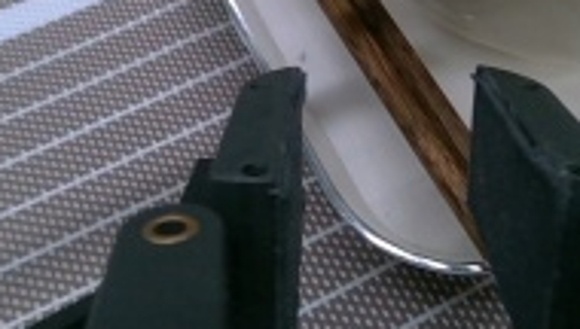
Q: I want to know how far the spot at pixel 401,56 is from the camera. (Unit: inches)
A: 5 inches.
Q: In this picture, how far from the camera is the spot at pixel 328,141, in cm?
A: 15 centimeters.
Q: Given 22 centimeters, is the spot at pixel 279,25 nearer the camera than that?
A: Yes.
